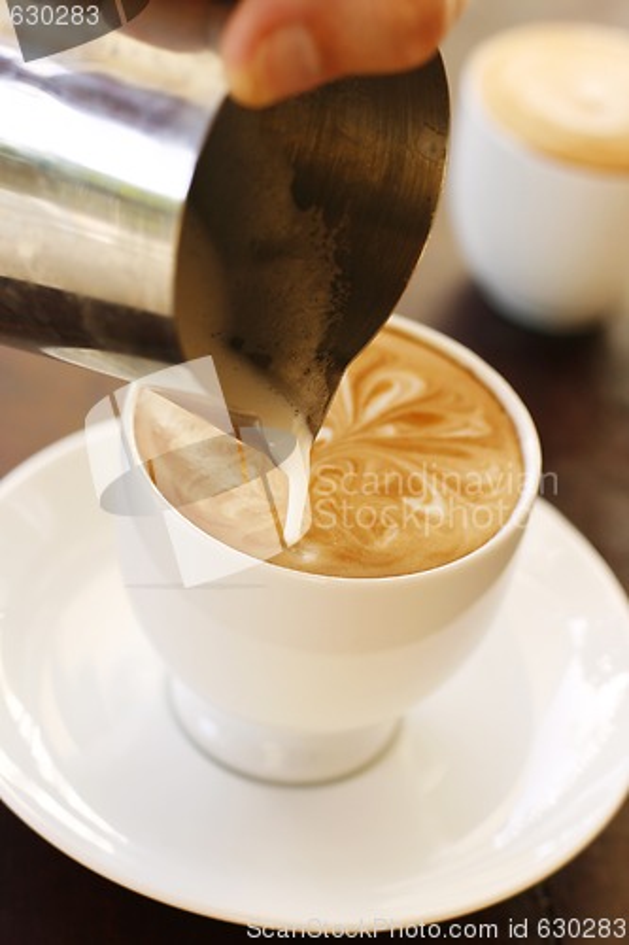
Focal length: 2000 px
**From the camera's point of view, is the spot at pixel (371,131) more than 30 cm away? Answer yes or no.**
Yes

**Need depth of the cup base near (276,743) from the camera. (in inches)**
17.8 in

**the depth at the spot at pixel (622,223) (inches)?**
23.2 in

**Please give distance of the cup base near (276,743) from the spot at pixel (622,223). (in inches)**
8.5 in

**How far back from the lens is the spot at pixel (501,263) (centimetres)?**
60.9 cm

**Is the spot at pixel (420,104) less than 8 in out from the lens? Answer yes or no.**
No

